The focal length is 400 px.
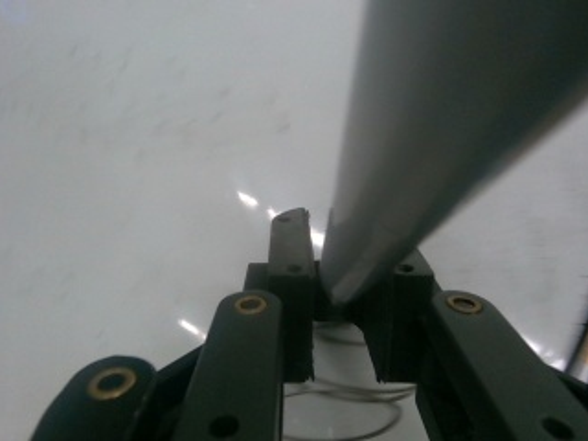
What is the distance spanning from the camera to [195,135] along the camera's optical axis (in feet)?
0.500

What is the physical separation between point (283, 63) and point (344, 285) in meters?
0.099

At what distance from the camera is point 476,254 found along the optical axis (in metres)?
0.108

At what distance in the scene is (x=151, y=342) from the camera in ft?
0.434

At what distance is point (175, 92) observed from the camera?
0.162 m

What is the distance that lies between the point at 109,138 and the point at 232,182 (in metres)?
0.065

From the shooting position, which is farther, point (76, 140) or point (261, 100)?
point (76, 140)

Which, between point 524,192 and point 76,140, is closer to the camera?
point 524,192

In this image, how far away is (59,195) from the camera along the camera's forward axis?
0.166 meters

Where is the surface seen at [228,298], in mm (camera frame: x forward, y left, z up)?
(74, 12, -14)

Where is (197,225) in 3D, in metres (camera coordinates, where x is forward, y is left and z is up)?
(0.140, 0.034, -0.002)

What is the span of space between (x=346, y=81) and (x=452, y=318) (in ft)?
0.317

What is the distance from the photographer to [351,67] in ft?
0.453

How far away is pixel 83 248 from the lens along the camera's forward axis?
154 mm

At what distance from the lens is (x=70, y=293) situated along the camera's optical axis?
0.149 m

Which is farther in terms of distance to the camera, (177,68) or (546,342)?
(177,68)

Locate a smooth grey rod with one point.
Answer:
(460, 111)

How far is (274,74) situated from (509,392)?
12.9 cm
